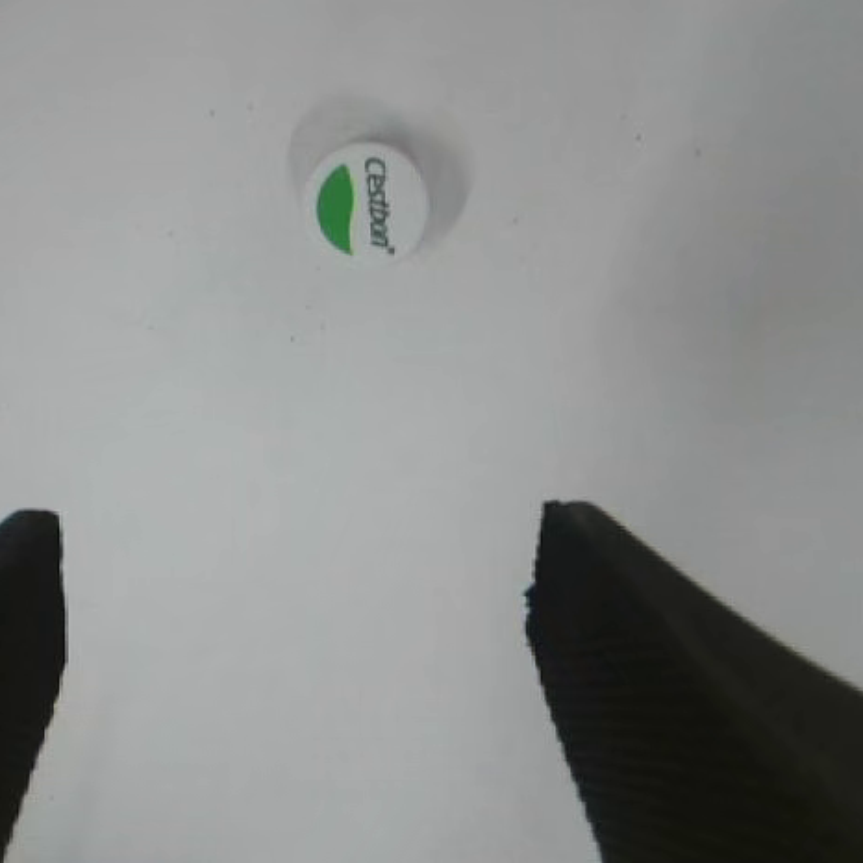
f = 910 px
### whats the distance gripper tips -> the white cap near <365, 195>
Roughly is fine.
11cm

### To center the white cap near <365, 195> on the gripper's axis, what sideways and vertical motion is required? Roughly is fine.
right: 2cm, up: 3cm

